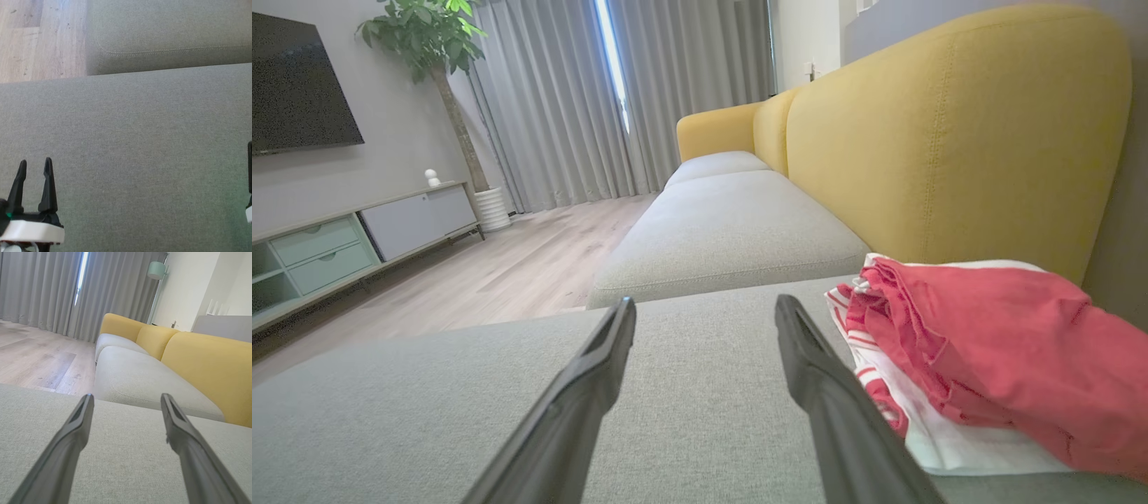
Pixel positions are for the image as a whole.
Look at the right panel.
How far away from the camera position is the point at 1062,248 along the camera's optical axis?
51.7 cm

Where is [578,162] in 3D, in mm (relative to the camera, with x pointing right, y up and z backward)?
(-1291, 1235, -3634)

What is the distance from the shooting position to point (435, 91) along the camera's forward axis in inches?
112.97

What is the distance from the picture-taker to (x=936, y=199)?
0.513 metres

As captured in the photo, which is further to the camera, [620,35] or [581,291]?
[620,35]

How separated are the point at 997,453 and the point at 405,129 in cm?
357.8

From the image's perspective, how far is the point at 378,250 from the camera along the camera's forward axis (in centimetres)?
195.1

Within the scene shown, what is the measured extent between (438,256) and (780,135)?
257.0 centimetres

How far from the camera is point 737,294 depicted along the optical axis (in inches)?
18.02

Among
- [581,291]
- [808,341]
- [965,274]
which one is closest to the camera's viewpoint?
[808,341]

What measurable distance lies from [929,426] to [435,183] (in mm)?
3391

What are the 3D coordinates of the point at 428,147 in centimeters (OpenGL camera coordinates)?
(-219.6, 107.5, -272.1)

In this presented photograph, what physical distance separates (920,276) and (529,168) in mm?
4143

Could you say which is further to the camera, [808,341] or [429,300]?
[429,300]

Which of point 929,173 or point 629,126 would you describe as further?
point 629,126

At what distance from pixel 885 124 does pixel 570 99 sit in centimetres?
357.4

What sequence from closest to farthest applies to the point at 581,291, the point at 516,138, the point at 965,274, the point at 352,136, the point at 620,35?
the point at 965,274 < the point at 581,291 < the point at 352,136 < the point at 620,35 < the point at 516,138

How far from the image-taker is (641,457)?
0.753ft

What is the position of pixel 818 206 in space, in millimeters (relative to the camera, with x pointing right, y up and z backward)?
(296, 184, -861)

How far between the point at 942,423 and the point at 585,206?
3697 mm

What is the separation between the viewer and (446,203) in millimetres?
2481

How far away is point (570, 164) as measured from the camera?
3.651 meters

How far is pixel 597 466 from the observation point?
0.227m
